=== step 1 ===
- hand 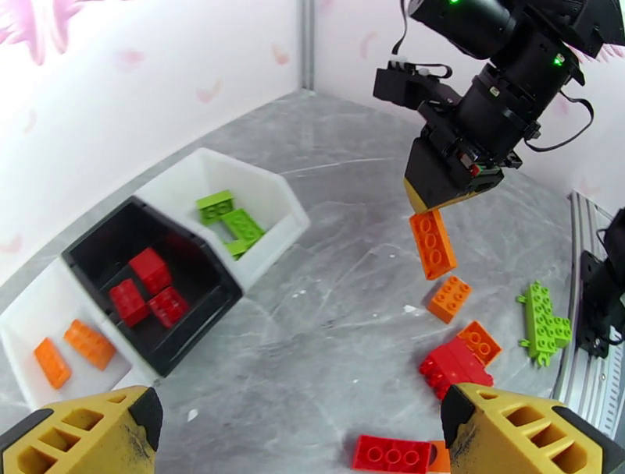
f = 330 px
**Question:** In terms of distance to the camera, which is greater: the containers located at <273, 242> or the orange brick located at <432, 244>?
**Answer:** The containers

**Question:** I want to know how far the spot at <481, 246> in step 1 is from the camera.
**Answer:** Around 40 cm

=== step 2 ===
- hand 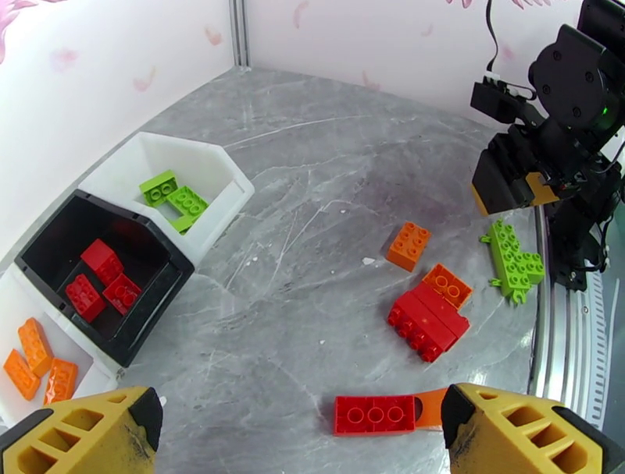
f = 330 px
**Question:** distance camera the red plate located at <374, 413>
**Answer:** Around 23 cm

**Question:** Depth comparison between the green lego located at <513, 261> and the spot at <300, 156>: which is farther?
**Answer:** The spot at <300, 156>

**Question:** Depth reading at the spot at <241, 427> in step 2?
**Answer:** Around 24 cm

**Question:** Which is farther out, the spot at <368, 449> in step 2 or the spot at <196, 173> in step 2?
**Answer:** The spot at <196, 173> in step 2

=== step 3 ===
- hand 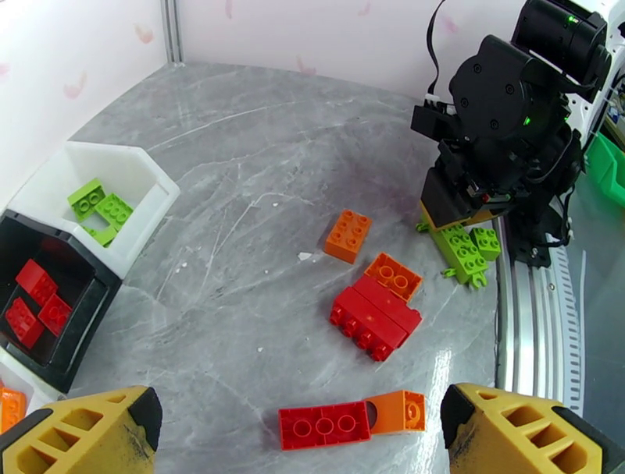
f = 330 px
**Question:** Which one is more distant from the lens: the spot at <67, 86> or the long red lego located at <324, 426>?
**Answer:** The spot at <67, 86>

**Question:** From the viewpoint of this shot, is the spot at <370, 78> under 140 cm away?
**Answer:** Yes

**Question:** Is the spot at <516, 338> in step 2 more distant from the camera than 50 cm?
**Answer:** No

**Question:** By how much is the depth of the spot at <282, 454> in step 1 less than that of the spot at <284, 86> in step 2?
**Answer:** 38 cm

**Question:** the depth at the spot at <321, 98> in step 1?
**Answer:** Around 72 cm

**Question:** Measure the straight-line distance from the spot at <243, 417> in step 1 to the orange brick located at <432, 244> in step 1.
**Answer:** Around 23 cm

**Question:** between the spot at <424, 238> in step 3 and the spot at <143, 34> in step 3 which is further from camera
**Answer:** The spot at <143, 34> in step 3

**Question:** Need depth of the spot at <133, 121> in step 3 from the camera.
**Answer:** Around 47 cm

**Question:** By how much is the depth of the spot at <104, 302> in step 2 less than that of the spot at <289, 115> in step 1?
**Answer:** 35 cm

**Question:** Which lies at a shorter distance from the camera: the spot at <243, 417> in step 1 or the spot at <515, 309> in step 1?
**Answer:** The spot at <243, 417> in step 1

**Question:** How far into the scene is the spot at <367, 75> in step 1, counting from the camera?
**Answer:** Around 69 cm

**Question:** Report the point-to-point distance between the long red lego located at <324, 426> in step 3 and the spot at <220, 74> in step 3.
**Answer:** Around 64 cm

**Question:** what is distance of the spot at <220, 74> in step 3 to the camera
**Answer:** Around 59 cm

